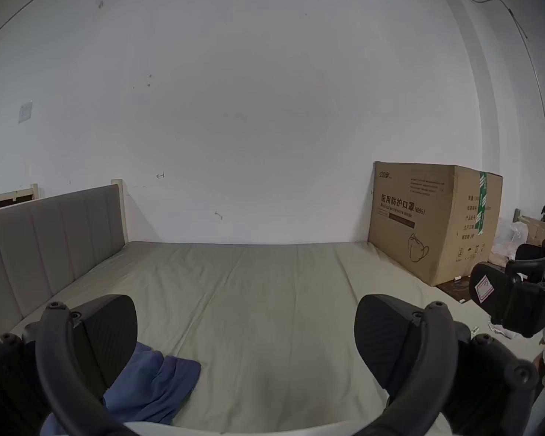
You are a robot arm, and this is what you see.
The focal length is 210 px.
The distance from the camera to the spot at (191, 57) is 0.90 m.
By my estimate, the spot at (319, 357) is 0.44 m from the camera.
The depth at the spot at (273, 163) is 1.12 m.
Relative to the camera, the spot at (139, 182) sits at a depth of 1.04 m.
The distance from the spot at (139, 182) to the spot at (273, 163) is 0.78 m.
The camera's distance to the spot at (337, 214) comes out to 1.24 m.
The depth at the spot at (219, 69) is 0.95 m.
